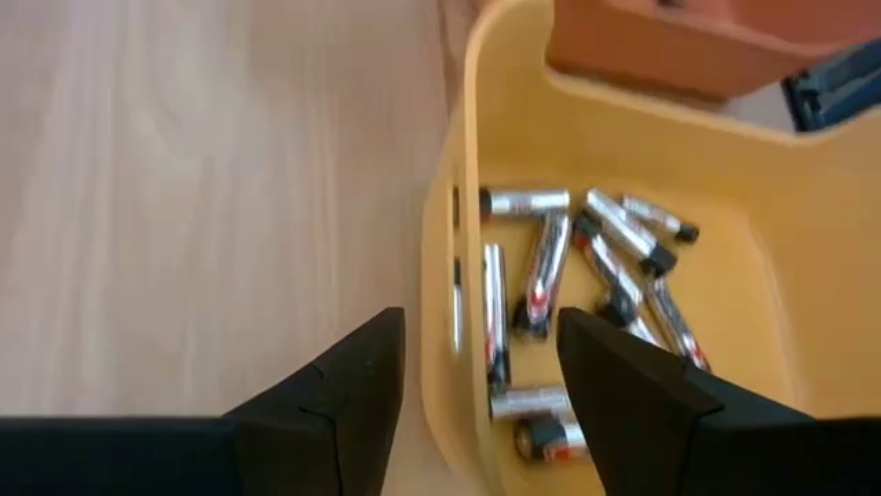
Report fingertip-to-silver-and-black battery at column 493, row 256 range.
7 cm from the fingertips.
